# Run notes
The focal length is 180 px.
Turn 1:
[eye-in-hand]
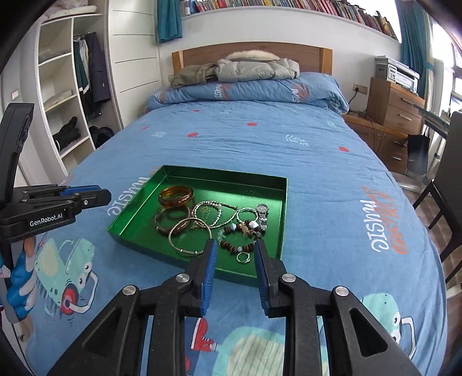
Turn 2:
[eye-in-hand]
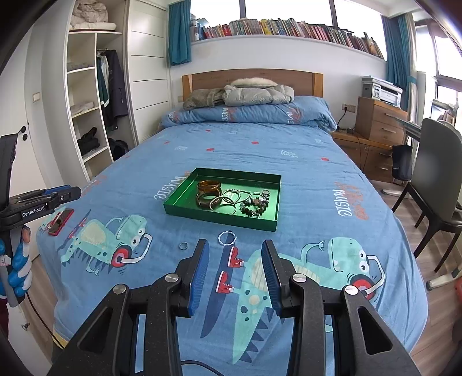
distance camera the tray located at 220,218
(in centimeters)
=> 42.7 cm or so.
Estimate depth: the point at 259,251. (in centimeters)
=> About 36.3 cm from the camera.
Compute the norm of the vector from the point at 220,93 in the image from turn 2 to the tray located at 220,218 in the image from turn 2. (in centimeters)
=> 137.5 cm
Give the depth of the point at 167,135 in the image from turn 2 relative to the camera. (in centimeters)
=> I'd estimate 121.8 cm.
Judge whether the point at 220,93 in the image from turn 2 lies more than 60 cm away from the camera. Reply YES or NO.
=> YES.
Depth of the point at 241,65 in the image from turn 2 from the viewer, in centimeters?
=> It's about 155.4 cm away.
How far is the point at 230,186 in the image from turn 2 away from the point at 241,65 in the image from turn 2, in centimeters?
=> My estimate is 170.4 cm.
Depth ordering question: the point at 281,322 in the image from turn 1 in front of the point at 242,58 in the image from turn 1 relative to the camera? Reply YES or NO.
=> YES.
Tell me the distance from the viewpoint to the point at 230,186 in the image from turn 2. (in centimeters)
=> Roughly 57.2 cm.
